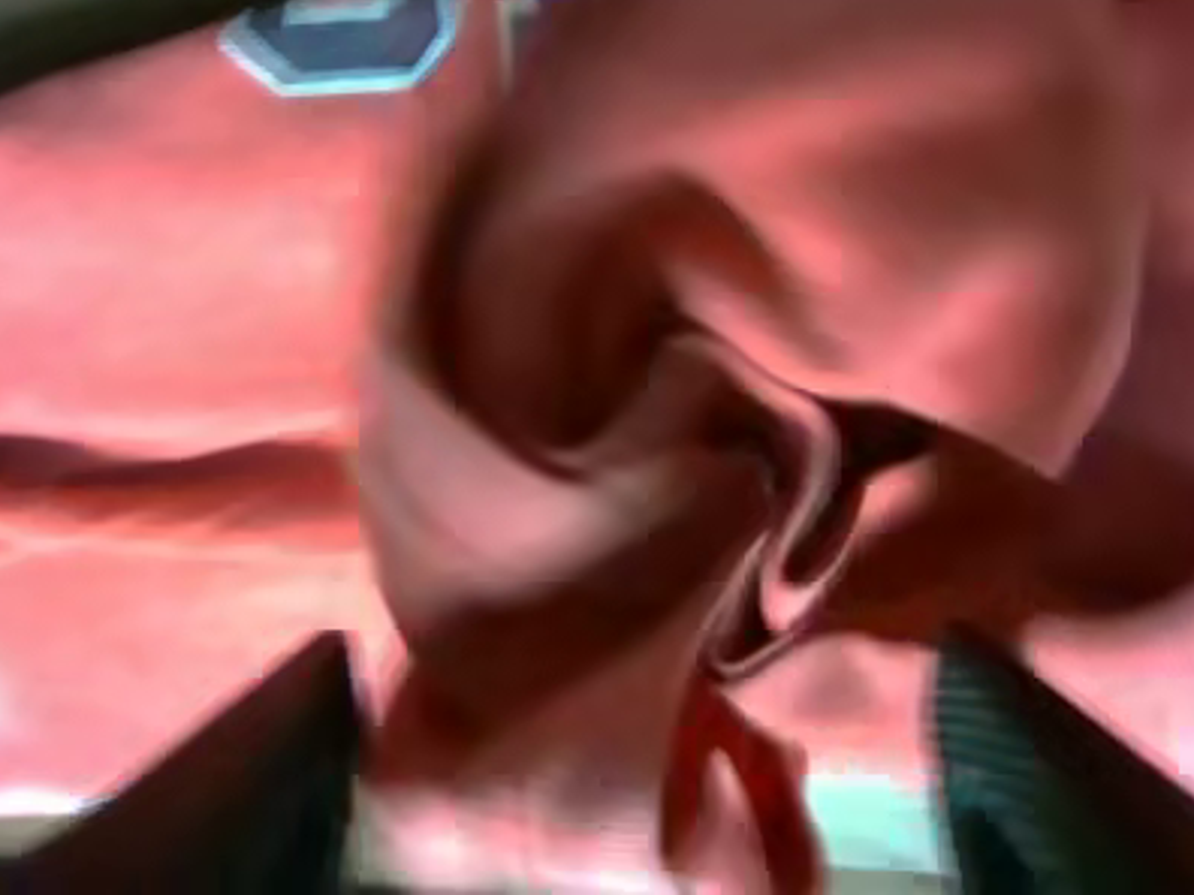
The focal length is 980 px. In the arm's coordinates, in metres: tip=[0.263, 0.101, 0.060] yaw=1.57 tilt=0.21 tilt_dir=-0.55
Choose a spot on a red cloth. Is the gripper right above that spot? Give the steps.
Red cloth: pixel (1020, 212)
Going straight down, the gripper lands at: (664, 513)
Gap right in the picture ≈ 0.038 m
Gap up in the picture ≈ 0.033 m
Picture right, in the arm's axes = (cos(yaw), sin(yaw)) = (cos(1.57), sin(1.57)) = (0.001, 1.000)
Picture up, in the arm's axes = (-sin(yaw), cos(yaw)) = (-1.000, 0.001)
Move = gap right * picture right + gap up * picture up = 0.038 * (0.001, 1.000) + 0.033 * (-1.000, 0.001) = (-0.033, 0.038) m
Goal = tip + move = (0.263, 0.101) + (-0.033, 0.038) = (0.230, 0.139) m
Distance to move = sqrt((-0.033)^2 + 0.038^2) = 0.050 m
Lined up (within 0.02 m)? 0.050 >= 0.02, so no
